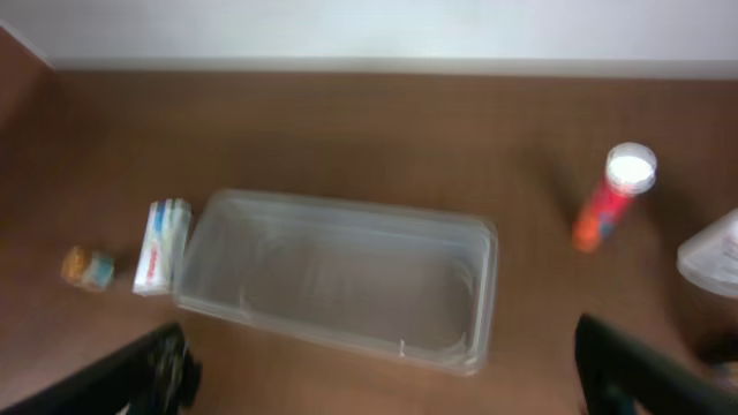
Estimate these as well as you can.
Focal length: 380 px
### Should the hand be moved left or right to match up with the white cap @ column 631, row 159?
right

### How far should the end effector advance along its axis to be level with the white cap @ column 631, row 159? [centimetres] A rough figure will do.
about 23 cm

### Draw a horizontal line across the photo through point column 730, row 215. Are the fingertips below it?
yes

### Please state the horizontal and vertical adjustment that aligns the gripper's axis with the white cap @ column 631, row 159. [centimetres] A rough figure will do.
right: 22 cm; down: 2 cm

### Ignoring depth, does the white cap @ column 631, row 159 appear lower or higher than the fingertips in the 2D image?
higher

